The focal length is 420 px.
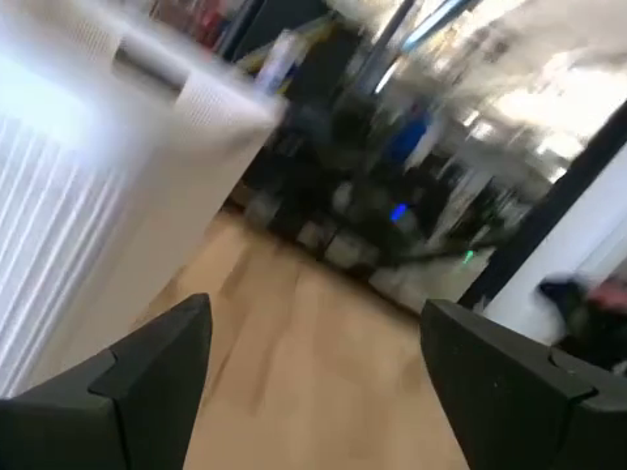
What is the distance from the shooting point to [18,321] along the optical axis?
0.137 metres

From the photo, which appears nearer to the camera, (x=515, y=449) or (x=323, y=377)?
(x=515, y=449)

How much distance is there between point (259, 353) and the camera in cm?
39.6

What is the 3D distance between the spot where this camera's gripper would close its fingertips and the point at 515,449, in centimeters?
5.2

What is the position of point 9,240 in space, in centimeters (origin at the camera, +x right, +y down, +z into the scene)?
(-9.1, 0.2, 11.9)

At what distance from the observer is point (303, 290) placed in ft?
1.826

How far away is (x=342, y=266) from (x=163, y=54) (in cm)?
41.9

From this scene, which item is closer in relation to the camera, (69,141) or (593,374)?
(593,374)

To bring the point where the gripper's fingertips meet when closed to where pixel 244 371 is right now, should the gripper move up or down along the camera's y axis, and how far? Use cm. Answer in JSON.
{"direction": "down", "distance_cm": 9.8}

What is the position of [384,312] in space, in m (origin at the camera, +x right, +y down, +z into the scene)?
(0.105, 0.117, 0.646)

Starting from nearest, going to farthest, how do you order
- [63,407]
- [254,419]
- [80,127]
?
1. [63,407]
2. [80,127]
3. [254,419]

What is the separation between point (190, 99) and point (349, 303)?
34.2 cm

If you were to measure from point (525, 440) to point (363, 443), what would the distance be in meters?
0.336

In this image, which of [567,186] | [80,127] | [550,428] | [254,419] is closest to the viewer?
[550,428]

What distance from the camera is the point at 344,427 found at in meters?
0.375

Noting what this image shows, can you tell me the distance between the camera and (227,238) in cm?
56.2

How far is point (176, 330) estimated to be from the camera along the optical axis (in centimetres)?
8.0

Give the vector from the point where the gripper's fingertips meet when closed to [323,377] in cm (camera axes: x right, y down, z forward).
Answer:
(0.8, 12.1, 30.9)

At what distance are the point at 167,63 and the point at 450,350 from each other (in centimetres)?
44.8

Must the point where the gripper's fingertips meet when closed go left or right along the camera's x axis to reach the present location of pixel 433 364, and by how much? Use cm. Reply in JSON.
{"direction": "right", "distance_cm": 2.7}

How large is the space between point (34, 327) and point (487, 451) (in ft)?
0.468

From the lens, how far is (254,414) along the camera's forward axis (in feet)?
1.075

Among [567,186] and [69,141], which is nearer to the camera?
[69,141]

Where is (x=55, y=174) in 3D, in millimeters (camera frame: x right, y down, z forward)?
(-72, -17, 111)

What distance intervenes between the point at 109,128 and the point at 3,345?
9.4cm

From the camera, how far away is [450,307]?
3.89 inches

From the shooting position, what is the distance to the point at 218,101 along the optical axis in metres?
0.448
